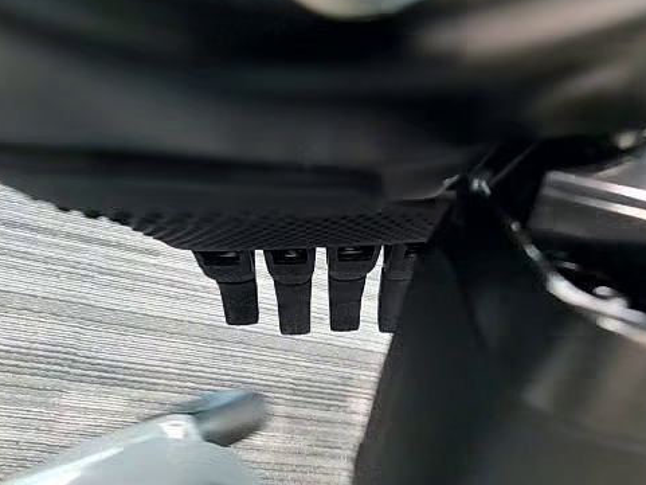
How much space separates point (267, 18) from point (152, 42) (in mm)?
13

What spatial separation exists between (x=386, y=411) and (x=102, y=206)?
0.213 ft

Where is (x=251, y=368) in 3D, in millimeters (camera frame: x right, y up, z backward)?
(-104, -184, -574)

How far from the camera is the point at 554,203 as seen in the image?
0.193ft

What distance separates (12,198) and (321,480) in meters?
0.58

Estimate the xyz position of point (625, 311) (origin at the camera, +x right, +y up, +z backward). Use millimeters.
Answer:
(37, -9, -51)

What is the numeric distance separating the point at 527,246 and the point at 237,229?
51mm

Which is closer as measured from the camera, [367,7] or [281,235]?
[367,7]

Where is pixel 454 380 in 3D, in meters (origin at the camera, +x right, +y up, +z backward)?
(0.021, -0.022, -0.064)

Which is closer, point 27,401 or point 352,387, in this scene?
point 27,401

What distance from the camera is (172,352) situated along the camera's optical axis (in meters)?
0.55

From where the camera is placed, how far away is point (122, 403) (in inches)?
20.47

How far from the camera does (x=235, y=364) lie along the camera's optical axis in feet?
1.87

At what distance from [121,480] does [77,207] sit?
0.10 m

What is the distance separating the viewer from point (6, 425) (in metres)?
0.48

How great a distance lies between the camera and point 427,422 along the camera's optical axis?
68 millimetres

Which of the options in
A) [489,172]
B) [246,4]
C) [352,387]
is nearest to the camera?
[246,4]

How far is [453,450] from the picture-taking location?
0.06 m

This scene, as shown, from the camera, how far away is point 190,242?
0.09m

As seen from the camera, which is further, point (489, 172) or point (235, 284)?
point (235, 284)

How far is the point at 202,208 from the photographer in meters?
0.07

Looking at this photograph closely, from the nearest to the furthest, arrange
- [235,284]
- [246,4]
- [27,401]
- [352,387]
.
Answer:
[246,4] → [235,284] → [27,401] → [352,387]

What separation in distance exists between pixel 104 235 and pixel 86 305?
0.10m
